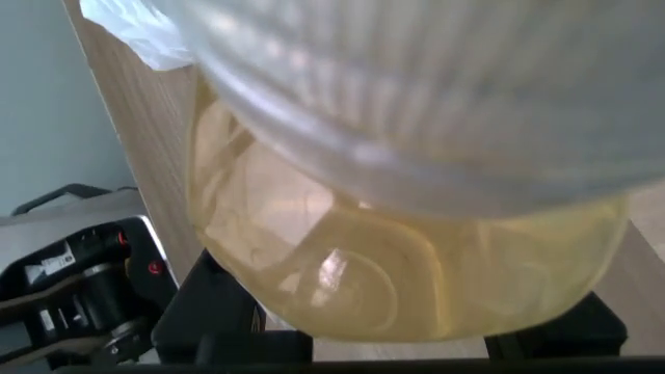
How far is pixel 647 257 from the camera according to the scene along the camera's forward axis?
0.396 m

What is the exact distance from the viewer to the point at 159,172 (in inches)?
12.64

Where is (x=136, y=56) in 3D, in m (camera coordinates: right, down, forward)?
(-0.209, -0.140, 0.362)

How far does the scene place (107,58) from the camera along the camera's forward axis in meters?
0.355

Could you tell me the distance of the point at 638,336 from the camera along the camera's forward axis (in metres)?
0.355

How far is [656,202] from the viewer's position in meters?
0.369

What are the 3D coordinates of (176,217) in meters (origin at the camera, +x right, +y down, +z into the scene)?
(-0.141, 0.029, 0.309)

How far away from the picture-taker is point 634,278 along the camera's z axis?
1.247ft

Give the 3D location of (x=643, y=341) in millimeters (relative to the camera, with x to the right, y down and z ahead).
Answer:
(331, 164, 356)

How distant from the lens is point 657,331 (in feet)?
1.192

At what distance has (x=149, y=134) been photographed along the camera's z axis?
1.092 ft

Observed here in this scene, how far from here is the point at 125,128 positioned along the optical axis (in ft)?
1.085
